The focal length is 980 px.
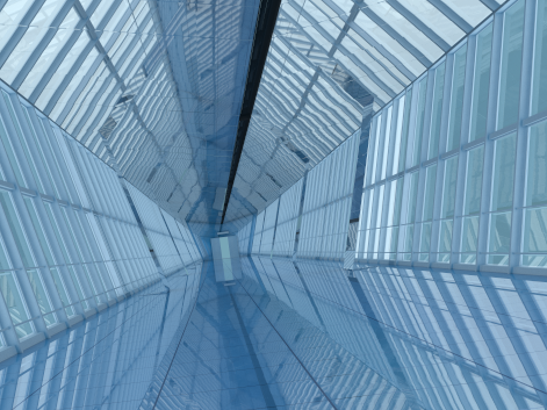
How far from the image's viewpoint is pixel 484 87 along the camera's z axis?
113 feet

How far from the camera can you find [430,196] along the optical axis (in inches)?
1469

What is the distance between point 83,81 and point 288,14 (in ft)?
22.6

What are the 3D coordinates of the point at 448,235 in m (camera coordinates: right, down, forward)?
(5.68, 0.80, 34.53)

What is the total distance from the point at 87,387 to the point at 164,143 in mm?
21039

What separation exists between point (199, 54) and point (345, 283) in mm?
6346

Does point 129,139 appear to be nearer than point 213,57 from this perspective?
No

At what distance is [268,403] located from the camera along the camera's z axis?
6.11 metres

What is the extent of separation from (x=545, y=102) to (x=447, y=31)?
44.2ft

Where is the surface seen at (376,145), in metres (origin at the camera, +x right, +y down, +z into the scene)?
(2.72, -1.61, 27.03)

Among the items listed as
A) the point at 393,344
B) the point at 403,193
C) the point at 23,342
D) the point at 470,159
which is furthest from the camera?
the point at 470,159

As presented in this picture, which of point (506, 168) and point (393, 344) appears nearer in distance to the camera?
point (393, 344)

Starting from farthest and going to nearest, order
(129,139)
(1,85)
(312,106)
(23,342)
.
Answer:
(129,139) > (312,106) > (1,85) > (23,342)

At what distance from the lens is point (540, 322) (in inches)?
347

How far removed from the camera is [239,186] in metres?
48.4

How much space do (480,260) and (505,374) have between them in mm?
12447

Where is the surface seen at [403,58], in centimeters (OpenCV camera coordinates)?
(274, -305, 2101)

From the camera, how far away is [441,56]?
2296 centimetres

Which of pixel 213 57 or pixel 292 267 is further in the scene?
pixel 292 267

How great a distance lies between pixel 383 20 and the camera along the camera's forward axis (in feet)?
50.5

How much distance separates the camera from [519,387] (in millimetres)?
5720

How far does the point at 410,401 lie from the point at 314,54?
36.8 ft

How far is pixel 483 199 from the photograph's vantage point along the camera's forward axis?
60.7 ft
